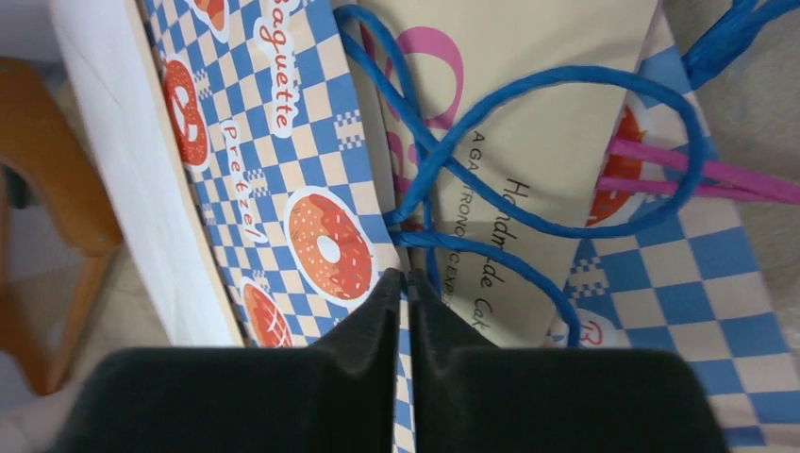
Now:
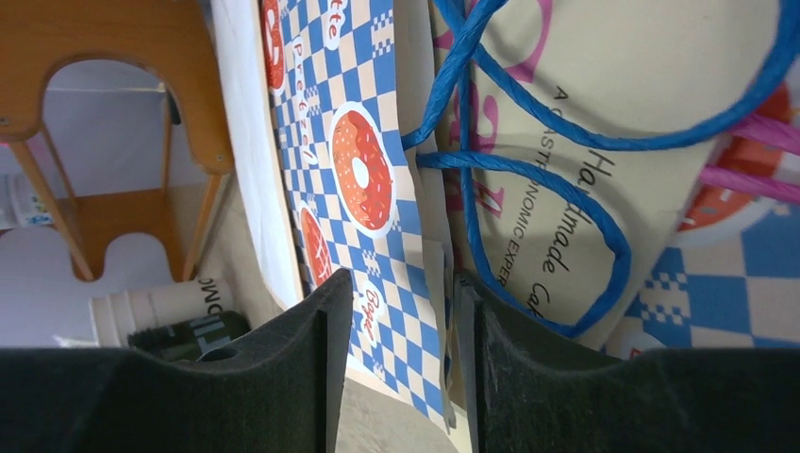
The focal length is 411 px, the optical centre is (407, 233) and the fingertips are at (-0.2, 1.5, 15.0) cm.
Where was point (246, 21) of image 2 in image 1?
[142, 93]
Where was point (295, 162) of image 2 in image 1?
[231, 239]
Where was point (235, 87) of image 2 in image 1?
[123, 159]
